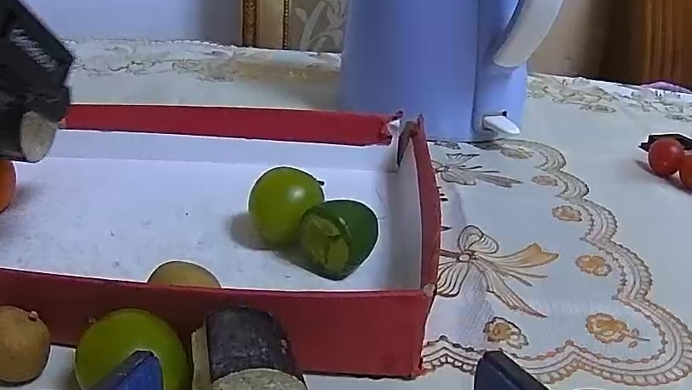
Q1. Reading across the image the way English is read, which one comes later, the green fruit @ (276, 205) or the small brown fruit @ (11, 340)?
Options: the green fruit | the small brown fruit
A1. the green fruit

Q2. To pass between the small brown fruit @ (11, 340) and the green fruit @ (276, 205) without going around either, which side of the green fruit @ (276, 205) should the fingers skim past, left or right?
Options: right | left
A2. left

